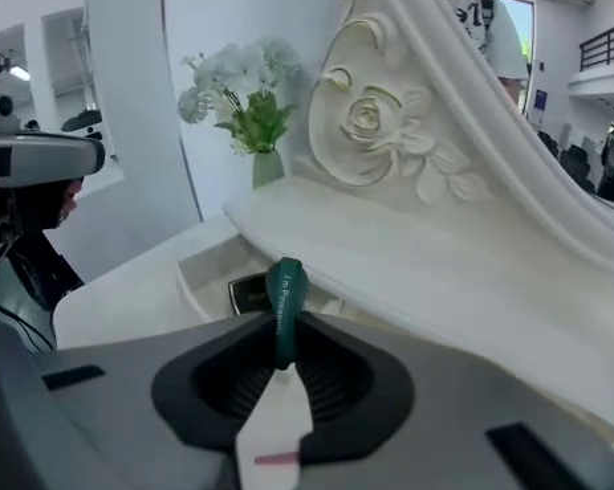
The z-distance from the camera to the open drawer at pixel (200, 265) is 207 millimetres.
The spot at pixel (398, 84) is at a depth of 145 millimetres.
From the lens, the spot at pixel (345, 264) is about 166 millimetres away.
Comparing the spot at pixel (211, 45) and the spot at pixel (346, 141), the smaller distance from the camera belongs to the spot at pixel (346, 141).
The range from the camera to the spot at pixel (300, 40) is 201 millimetres.
